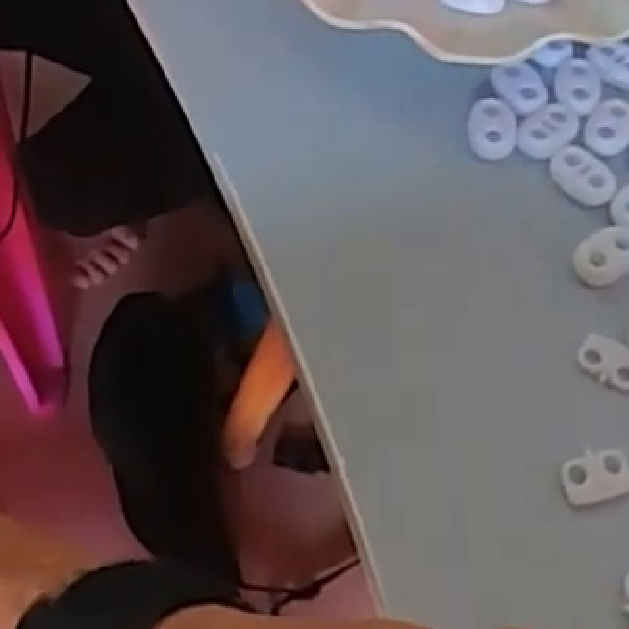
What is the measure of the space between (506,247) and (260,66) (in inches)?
4.02

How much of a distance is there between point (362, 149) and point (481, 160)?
0.125ft

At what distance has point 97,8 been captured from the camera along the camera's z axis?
0.862m

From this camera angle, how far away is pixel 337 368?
1.414 feet

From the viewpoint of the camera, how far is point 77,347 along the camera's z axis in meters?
1.223

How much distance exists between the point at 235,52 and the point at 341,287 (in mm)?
90

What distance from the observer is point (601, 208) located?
1.089 feet

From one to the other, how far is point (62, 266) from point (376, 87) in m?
0.871

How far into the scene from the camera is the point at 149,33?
0.390m

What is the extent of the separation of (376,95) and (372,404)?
0.461ft

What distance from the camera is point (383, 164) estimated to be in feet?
1.158

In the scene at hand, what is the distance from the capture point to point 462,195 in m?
0.354

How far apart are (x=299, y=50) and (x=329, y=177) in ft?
0.143

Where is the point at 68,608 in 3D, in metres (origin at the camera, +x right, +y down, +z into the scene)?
(-0.048, 0.057, 0.232)

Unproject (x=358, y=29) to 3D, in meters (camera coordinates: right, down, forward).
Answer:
(0.014, -0.089, 0.342)

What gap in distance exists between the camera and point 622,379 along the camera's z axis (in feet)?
1.003

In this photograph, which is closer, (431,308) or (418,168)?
(418,168)

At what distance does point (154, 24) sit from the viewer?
390 millimetres

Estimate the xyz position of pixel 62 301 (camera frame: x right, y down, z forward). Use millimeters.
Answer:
(-264, -16, 1200)
